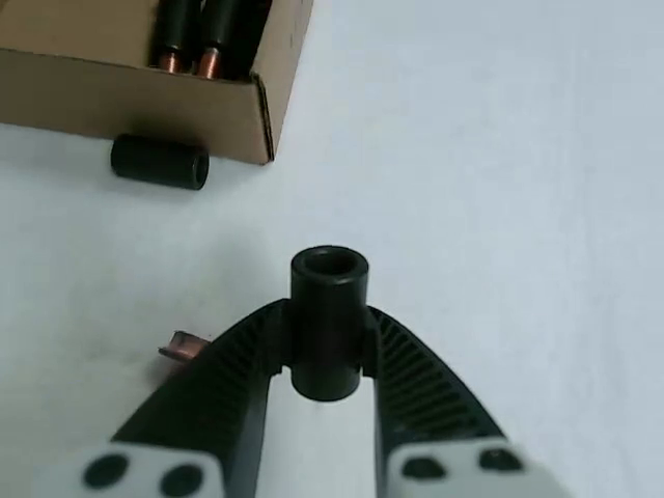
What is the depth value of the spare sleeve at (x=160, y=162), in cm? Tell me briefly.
I'd say 18.3 cm.
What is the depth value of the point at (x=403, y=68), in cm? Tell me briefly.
I'd say 21.7 cm.
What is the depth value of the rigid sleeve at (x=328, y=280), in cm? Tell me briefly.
I'd say 11.5 cm.
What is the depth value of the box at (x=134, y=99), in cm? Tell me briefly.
I'd say 17.2 cm.
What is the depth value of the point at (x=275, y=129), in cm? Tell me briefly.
I'd say 18.8 cm.
